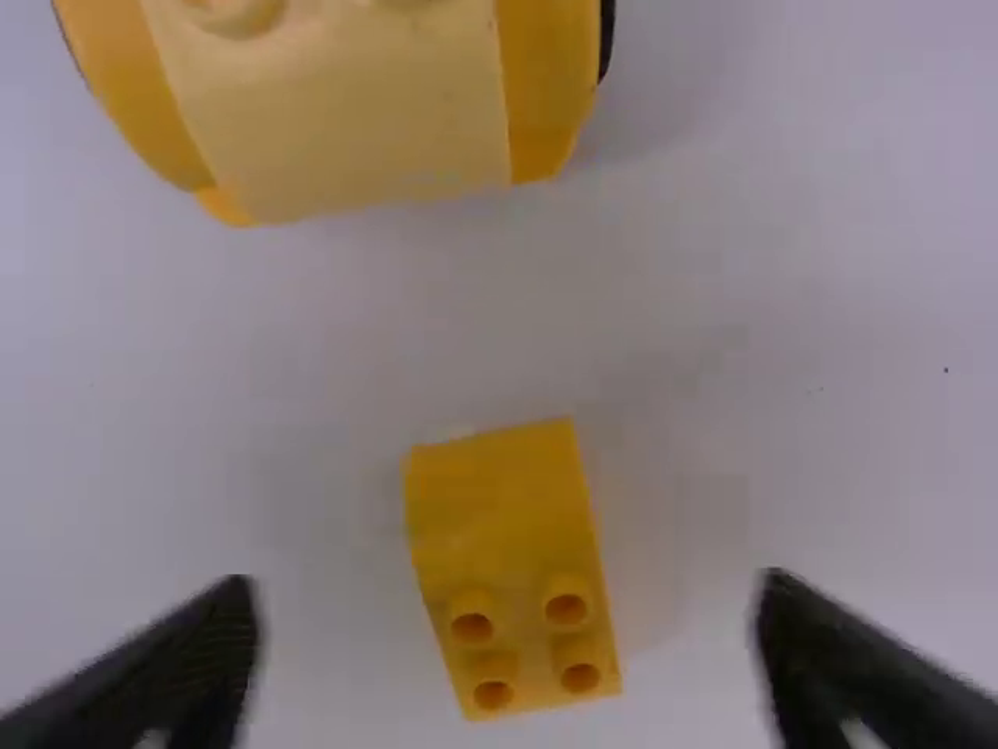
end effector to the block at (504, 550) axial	0.006 m.
